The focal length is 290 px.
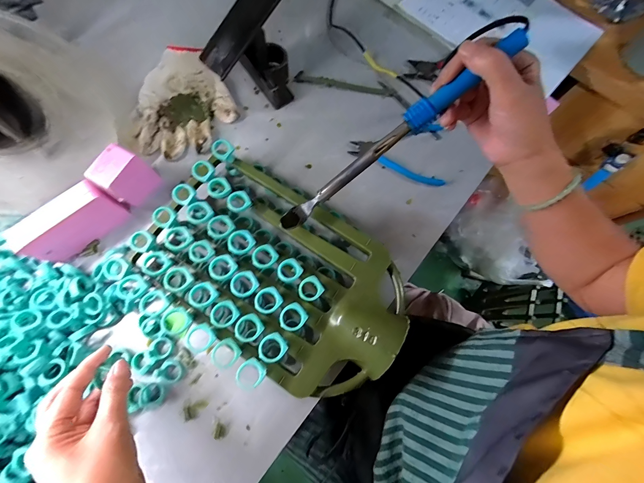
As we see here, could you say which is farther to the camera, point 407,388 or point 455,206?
point 455,206

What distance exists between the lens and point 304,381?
12.51 inches

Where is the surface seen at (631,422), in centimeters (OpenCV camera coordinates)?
(19.6, 11.5, 18.5)

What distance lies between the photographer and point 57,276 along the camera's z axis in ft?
1.23

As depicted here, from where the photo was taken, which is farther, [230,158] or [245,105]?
[245,105]

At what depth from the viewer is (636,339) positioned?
20.3cm

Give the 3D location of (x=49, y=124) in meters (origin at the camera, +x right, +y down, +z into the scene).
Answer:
(-0.379, -0.163, 0.406)

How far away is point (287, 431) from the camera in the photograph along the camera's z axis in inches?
13.78

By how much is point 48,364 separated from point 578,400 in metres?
0.51

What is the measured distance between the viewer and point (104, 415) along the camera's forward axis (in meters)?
0.25

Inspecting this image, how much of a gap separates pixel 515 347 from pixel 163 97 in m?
0.58

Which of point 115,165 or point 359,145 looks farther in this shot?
point 359,145

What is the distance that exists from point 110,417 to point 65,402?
0.04m

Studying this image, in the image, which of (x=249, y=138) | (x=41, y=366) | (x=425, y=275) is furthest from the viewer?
(x=425, y=275)

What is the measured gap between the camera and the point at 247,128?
1.499ft

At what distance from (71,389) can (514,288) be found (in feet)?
3.56

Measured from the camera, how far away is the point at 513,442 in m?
0.20

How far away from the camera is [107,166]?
362 millimetres

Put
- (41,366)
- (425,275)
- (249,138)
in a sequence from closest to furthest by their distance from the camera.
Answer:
(41,366)
(249,138)
(425,275)

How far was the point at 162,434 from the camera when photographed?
1.124ft

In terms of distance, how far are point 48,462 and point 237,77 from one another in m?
0.52

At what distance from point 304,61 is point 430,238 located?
412 mm

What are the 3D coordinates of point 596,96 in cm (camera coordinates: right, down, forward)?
(49.8, -26.5, 53.0)
